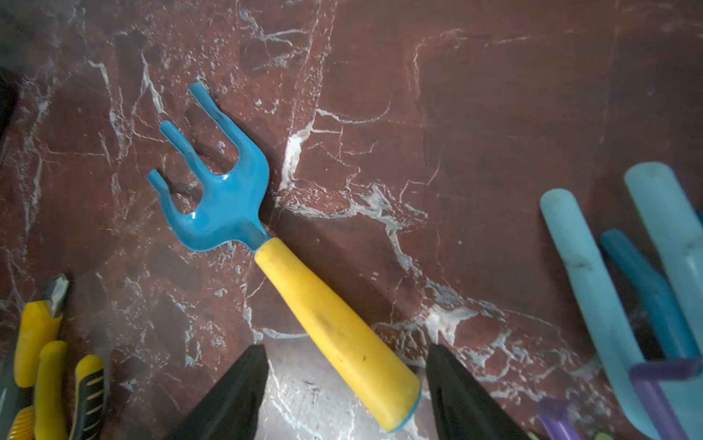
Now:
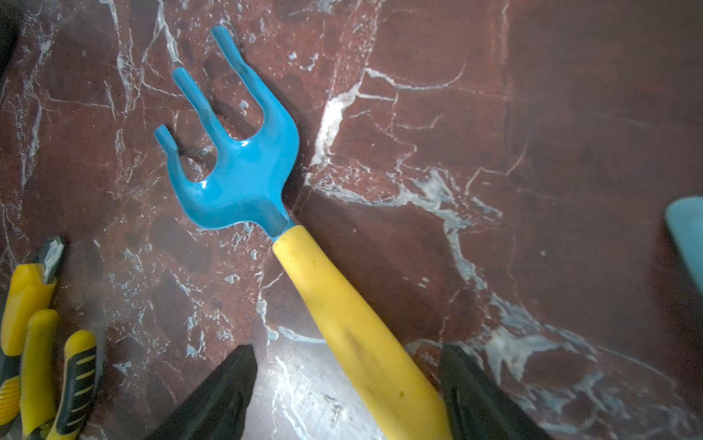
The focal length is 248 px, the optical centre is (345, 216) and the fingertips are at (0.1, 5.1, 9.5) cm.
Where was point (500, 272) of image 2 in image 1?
[430, 260]
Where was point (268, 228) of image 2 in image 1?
[249, 243]
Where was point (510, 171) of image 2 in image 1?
[430, 181]
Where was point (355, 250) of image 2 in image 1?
[320, 256]
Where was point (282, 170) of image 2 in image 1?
[257, 195]
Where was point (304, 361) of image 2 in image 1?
[286, 355]
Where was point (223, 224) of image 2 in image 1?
[211, 246]
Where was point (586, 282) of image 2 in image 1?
[492, 261]
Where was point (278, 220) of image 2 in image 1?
[257, 236]
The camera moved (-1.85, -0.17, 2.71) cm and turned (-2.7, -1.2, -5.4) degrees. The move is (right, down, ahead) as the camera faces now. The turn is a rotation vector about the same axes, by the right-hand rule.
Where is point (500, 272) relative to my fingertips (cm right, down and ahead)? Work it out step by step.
Same point in image 1: (430, 260)
Lens distortion: small
Without the rotation = (430, 260) rotated by (2.7, 1.2, 5.4) degrees = (431, 256)
Parallax in x = 431 − 500 = -69 px
Pixels from centre = 431 − 345 = 86 px
Depth = (focal length × move right − pixels from centre × move ahead) ÷ parallax = (248 × (-1.85) − 86 × 2.71) ÷ (-69) = (-458.8 − 233.06) ÷ (-69) = -691.86 ÷ (-69) = 10.0 cm
Right of the camera ≈ 6.3 cm
Down from the camera ≈ 2.1 cm
From the fingertips = (right, down, depth) − fingertips = (6.3, 2.1, 10.0) − (0.1, 5.1, 9.5) = (6.2, -3.0, 0.5) cm
Is that point where the fingertips would close? no
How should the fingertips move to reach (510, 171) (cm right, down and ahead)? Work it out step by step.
Same point in image 1: (430, 181)
Lens distortion: small
Without the rotation = (430, 181) rotated by (2.7, 1.2, 5.4) degrees = (440, 177)
Parallax in x = 440 − 510 = -70 px
Pixels from centre = 440 − 345 = 95 px
Depth = (focal length × move right − pixels from centre × move ahead) ÷ parallax = (248 × (-1.85) − 95 × 2.71) ÷ (-70) = (-458.8 − 257.45) ÷ (-70) = -716.25 ÷ (-70) = 10.2 cm
Right of the camera ≈ 6.9 cm
Down from the camera ≈ -1.7 cm
From the fingertips = (right, down, depth) − fingertips = (6.9, -1.7, 10.2) − (0.1, 5.1, 9.5) = (6.8, -6.8, 0.7) cm
Is that point where the fingertips would close? no
